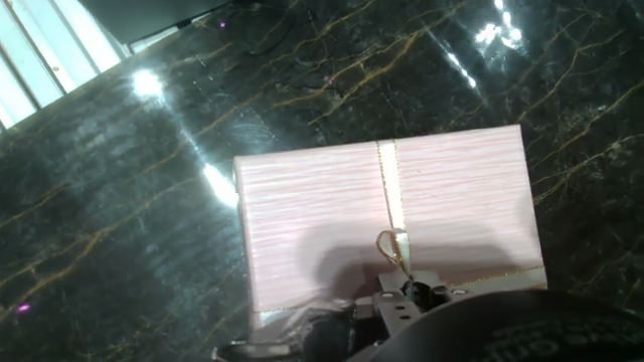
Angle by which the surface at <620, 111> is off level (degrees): 0
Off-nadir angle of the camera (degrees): 8
